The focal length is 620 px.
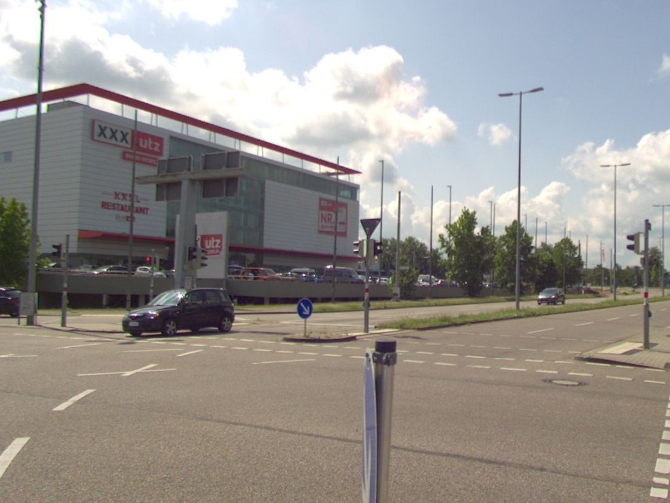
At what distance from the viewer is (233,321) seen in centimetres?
2264

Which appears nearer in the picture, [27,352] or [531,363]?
[531,363]

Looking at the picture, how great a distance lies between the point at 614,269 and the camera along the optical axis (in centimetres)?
5205

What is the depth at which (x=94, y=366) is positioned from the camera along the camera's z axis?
39.0 feet

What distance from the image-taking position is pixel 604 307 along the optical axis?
147 feet

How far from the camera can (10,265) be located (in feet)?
149

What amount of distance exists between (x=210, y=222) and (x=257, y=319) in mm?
12946

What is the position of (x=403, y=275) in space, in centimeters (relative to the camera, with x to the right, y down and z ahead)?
(668, 226, 5913)

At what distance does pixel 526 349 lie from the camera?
52.5 feet

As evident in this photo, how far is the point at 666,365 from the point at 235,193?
16750 mm

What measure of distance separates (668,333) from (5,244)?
41.8m

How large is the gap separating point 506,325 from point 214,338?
496 inches

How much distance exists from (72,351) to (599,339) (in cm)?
1498

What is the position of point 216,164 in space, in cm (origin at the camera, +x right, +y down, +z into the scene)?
(-458, -336, 2517)

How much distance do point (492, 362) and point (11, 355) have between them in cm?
1027

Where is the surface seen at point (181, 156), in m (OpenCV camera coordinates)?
(-6.25, -3.79, 26.46)

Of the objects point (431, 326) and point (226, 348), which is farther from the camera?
point (431, 326)

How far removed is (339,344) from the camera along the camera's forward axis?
17.0m

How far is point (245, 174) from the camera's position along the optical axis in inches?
937

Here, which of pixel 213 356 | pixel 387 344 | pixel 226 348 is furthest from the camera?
pixel 387 344

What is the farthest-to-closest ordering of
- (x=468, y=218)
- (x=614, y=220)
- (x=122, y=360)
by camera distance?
(x=468, y=218) > (x=614, y=220) > (x=122, y=360)

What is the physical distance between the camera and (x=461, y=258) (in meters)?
71.3

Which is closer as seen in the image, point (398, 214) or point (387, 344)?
point (387, 344)
